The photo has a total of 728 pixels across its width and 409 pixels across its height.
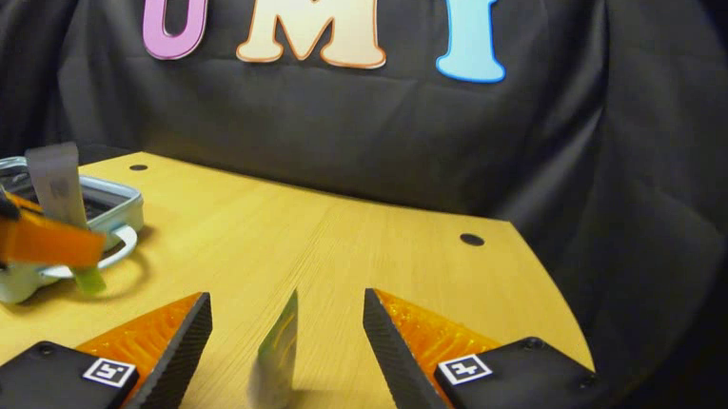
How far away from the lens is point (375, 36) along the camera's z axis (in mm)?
614

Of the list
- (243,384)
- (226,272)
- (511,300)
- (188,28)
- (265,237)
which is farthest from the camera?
(188,28)

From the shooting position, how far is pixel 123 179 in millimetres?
582

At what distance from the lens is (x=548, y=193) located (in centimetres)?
72.9

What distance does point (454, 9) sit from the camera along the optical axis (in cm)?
57.4

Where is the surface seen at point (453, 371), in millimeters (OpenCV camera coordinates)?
(33, 63, 83)

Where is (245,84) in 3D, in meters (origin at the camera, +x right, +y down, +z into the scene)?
(-0.286, -0.340, 0.662)

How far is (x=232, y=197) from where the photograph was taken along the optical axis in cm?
63.0

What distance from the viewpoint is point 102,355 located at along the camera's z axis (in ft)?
0.22

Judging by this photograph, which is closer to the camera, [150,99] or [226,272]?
[226,272]

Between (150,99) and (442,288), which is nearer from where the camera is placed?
(442,288)

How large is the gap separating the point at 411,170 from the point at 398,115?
0.500 feet

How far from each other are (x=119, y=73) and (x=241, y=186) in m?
0.62

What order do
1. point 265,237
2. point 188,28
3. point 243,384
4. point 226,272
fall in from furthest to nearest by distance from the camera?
point 188,28 → point 265,237 → point 226,272 → point 243,384

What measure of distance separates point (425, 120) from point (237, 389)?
671mm

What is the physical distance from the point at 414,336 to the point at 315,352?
0.24 metres

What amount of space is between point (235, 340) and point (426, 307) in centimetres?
25.9

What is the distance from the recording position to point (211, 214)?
54.1 cm

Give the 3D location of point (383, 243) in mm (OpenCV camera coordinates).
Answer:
(38, 84, 568)

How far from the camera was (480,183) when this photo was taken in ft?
2.41

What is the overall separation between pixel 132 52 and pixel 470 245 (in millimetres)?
1099

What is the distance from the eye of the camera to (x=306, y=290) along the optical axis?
0.41 m

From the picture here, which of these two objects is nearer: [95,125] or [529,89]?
[529,89]
